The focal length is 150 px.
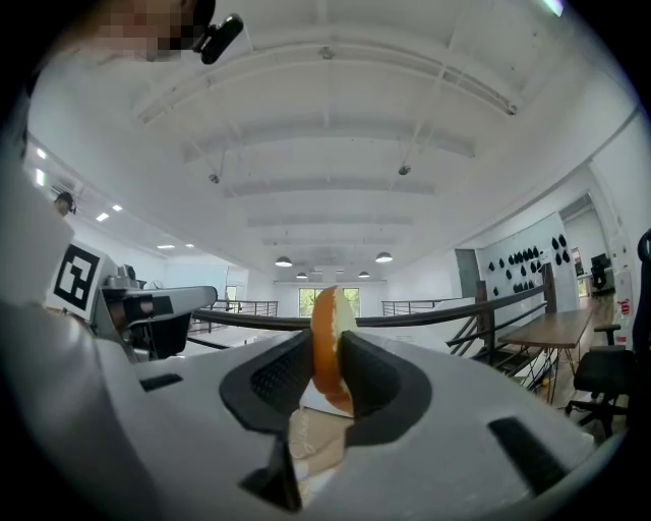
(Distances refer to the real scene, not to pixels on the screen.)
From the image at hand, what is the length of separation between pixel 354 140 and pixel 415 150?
3.834 feet

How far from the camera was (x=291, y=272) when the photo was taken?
7.985 meters

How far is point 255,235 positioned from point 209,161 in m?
3.547

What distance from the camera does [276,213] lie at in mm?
4451

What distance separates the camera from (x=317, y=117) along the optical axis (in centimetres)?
184.8

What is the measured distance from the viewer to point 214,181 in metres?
1.983

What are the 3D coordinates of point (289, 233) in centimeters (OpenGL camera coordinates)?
(-137.5, 80.4, -545.4)

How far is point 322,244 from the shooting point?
5.776 meters

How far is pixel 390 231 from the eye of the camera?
5022 millimetres

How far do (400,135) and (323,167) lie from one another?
156.1cm

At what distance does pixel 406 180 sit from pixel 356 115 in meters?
1.936

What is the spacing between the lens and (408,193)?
3.491m

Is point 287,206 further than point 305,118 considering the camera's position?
Yes

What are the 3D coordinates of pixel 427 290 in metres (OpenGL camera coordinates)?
(3.291, -1.146, -4.423)

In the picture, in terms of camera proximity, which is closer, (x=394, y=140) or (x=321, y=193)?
(x=394, y=140)

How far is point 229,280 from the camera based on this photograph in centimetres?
582.1

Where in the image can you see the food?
[329,342]

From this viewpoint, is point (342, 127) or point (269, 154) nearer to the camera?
point (342, 127)
